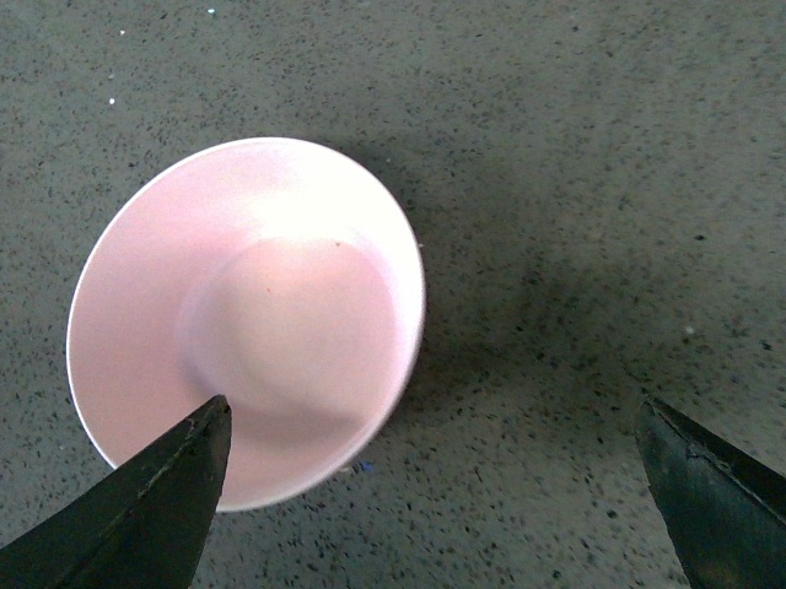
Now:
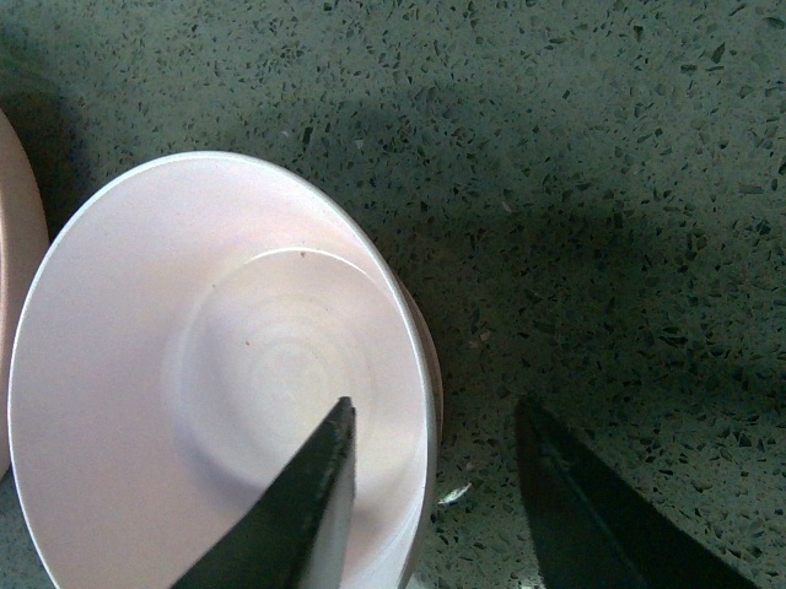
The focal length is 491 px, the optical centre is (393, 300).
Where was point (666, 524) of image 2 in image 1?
on the gripper
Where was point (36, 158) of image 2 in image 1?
out of view
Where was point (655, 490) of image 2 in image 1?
on the gripper
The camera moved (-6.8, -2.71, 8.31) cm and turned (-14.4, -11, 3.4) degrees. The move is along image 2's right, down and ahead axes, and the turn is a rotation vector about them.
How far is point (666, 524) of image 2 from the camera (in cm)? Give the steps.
In image 1: it moves with the camera, so can't triangulate
Depth by eye ≈ 6.5 cm
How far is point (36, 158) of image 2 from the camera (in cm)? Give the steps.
In image 1: out of view, so can't triangulate
Depth by eye ≈ 20.0 cm
